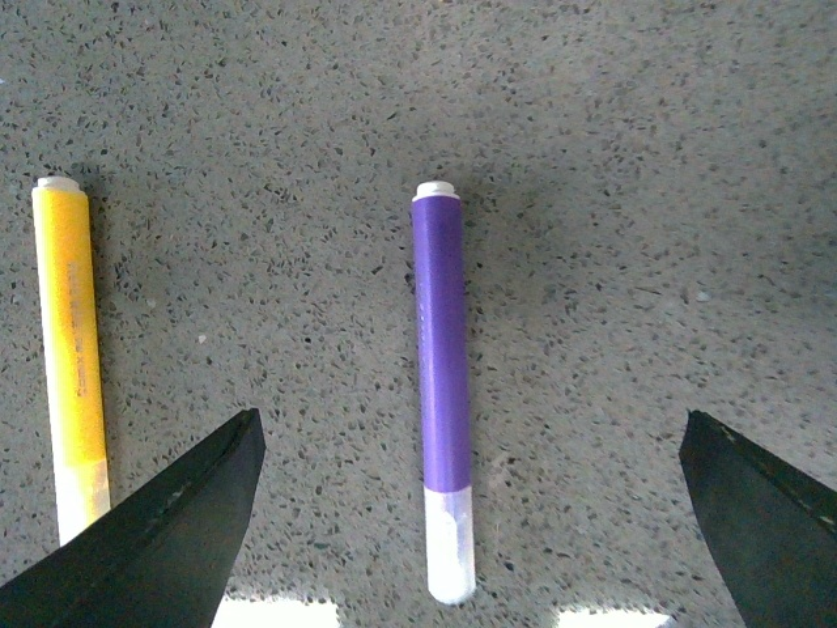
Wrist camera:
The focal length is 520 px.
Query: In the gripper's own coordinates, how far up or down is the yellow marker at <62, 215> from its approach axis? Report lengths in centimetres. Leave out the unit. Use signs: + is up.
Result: 1.5
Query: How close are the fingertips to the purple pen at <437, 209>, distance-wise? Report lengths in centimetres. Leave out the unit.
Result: 8.1
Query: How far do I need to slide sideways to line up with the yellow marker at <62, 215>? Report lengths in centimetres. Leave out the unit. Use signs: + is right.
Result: -12.5
